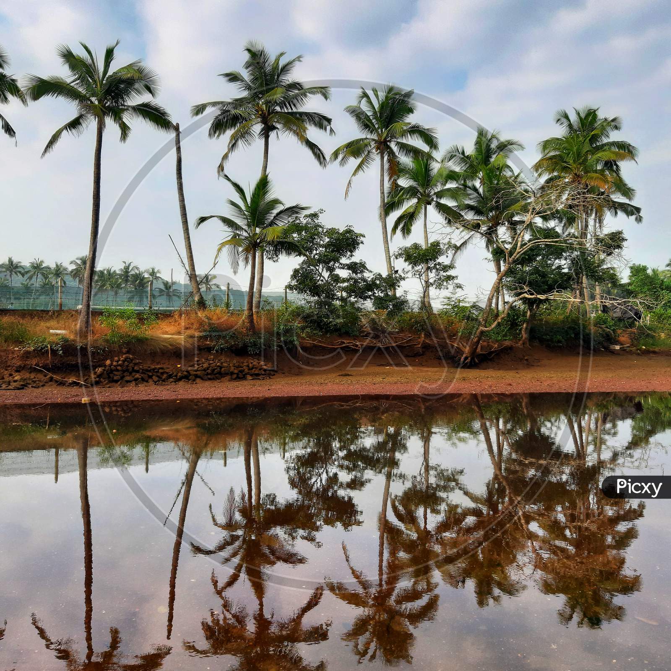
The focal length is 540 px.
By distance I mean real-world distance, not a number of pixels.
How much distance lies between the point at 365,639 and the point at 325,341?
57.8 ft

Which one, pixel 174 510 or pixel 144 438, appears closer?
pixel 174 510

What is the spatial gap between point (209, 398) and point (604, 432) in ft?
31.2

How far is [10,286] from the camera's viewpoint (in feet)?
74.3

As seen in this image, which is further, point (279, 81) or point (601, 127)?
point (601, 127)

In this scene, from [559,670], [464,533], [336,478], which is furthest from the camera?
[336,478]

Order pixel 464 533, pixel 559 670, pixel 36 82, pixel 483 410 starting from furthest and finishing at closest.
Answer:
pixel 36 82 → pixel 483 410 → pixel 464 533 → pixel 559 670

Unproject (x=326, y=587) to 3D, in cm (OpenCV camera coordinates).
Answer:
(-7, 204, 433)

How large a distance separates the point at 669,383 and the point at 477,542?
55.0 ft

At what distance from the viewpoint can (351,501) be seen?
6.43 m

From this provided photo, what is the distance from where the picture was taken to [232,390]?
15.5 meters

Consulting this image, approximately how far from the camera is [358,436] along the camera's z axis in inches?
389

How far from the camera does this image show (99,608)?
13.1 ft

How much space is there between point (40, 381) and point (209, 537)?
12.2 m

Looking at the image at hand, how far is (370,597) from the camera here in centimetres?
418

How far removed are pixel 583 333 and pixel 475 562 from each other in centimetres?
2349

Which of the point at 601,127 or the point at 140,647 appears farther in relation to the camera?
the point at 601,127

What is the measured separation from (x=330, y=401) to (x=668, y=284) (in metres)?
32.1

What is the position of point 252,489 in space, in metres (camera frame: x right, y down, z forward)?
(-1.08, 2.00, 6.97)

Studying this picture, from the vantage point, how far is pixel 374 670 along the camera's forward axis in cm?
332

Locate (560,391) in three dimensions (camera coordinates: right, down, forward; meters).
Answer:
(6.82, 1.69, 16.30)

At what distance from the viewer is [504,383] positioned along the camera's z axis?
17.4 meters

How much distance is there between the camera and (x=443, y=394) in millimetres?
15578
